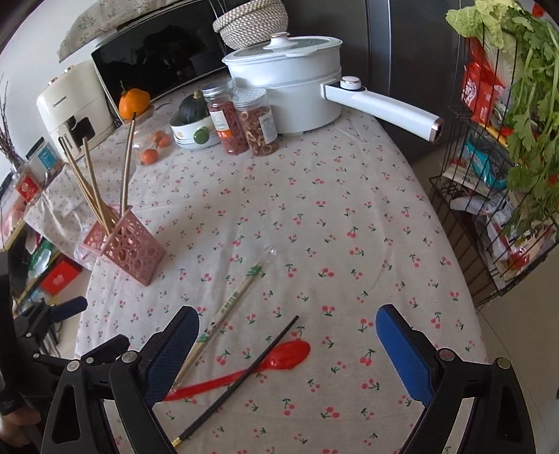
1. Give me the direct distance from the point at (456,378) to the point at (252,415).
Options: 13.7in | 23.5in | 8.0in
8.0in
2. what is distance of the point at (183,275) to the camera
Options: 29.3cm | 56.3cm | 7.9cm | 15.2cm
29.3cm
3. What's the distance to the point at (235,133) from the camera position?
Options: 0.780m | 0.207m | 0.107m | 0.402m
0.402m
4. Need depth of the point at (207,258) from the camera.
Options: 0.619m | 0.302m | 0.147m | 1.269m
0.302m
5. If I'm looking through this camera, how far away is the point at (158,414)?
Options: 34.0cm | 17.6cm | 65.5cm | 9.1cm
17.6cm
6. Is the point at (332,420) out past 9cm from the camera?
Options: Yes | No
Yes
